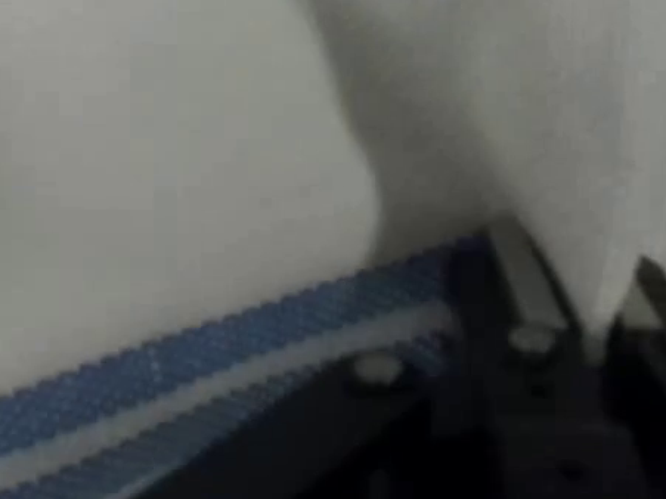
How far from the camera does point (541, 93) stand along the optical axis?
0.149 metres

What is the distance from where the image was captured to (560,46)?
0.147 metres

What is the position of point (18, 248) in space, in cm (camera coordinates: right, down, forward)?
(-4.5, 0.0, 15.5)

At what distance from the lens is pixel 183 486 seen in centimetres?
10.4

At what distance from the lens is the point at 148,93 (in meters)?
0.156

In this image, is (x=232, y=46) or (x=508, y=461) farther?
(x=232, y=46)

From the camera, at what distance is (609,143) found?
14.6 centimetres

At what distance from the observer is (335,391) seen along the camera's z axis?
0.391 ft

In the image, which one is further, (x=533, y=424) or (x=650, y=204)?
(x=650, y=204)

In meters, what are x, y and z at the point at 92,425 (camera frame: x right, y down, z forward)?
(-0.035, 0.025, 0.158)

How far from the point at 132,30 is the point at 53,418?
5.7 cm

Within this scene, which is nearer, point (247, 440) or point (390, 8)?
point (247, 440)

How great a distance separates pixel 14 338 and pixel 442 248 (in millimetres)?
64

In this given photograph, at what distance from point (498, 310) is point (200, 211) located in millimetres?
47

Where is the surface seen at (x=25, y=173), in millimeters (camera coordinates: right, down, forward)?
(-44, -11, 154)

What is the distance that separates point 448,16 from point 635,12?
0.026 m

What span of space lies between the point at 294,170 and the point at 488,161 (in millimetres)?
29

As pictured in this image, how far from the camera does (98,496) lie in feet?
0.516

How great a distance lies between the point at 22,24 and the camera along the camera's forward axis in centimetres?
15.2

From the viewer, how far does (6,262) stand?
0.155 meters

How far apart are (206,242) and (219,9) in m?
0.034
